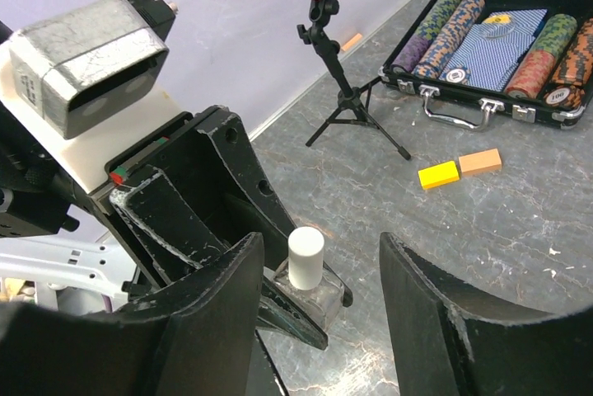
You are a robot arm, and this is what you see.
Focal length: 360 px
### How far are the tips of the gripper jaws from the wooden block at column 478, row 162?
384 mm

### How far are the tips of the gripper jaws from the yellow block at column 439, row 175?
373 mm

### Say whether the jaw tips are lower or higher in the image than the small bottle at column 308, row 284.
higher

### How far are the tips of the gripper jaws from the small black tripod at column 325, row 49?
378 mm

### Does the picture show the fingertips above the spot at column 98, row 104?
no

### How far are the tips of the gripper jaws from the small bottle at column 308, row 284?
34 mm

